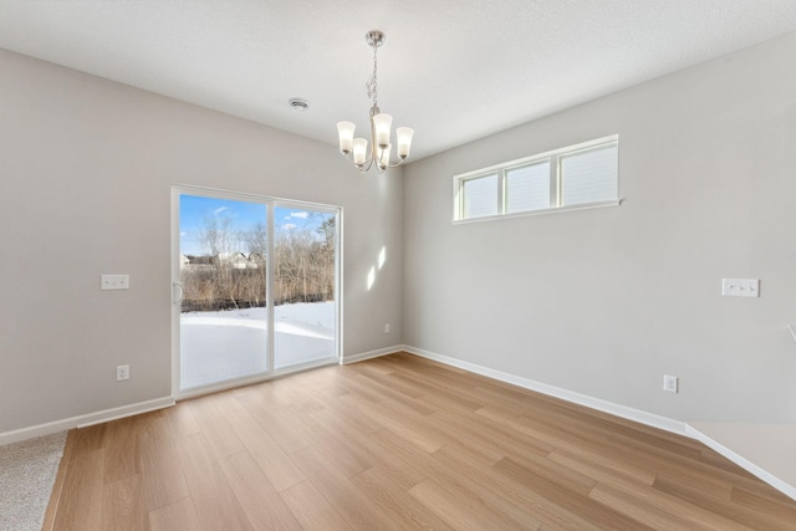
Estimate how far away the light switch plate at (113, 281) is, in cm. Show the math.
Opposite edges: (100, 282), (129, 282)
Actual size ≈ 24.9 cm
Apparent size = 129 - 100 = 29 px
Focal length ≈ 310 px
Depth = focal length × actual size / apparent size = 310 × 24.9 / 29 = 266.2 cm
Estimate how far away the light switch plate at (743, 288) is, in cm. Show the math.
Opposite edges: (721, 287), (760, 288)
Actual size ≈ 28.0 cm
Apparent size = √((760 - 721)² + (288 - 287)²) = 39 px
Depth = focal length × actual size / apparent size = 310 × 28.0 / 39 = 222.6 cm
